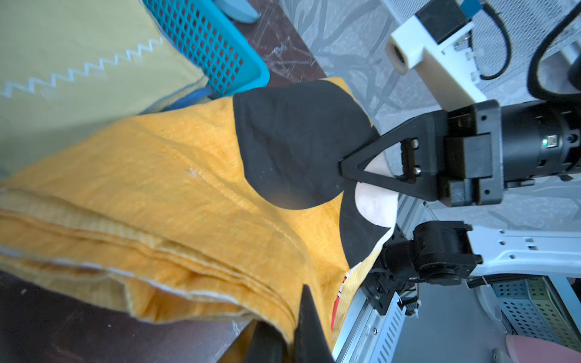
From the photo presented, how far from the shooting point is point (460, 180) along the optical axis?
149 millimetres

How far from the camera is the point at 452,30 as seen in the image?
0.157 metres

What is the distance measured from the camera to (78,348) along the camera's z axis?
0.175 m

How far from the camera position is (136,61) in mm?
245

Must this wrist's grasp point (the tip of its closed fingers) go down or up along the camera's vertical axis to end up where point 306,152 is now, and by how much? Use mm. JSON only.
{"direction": "up", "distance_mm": 76}

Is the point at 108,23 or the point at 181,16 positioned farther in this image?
the point at 181,16

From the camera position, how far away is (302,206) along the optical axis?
0.191m

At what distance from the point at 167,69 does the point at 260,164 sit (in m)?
0.206

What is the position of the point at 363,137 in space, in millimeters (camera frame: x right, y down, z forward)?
(78, -42, 213)

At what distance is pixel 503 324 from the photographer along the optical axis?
1.979ft

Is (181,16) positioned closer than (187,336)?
No

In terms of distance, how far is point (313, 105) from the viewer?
208 mm

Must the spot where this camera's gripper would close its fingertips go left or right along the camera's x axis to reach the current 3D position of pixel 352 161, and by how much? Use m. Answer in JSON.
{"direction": "right", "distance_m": 0.061}

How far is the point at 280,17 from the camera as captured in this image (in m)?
0.607

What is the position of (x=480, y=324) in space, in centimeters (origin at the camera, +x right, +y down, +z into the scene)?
(50.7, 35.8, 53.7)

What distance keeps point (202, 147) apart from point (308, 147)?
95 millimetres

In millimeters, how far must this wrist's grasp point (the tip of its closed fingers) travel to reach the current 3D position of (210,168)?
103

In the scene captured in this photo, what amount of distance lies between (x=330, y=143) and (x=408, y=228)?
1.472ft

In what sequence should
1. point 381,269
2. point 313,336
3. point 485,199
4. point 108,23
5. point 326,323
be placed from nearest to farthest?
point 313,336, point 326,323, point 485,199, point 108,23, point 381,269

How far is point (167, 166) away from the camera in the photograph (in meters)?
0.126

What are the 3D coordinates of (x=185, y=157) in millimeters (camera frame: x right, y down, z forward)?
(-73, -15, 142)

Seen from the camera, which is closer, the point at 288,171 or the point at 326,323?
the point at 326,323

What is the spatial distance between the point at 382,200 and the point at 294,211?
91 millimetres

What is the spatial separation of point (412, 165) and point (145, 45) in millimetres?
337

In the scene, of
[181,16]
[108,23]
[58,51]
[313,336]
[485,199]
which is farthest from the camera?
[181,16]

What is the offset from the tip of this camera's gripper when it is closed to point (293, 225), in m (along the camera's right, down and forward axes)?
(0.004, -0.014, 0.080)

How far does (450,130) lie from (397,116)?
0.510 metres
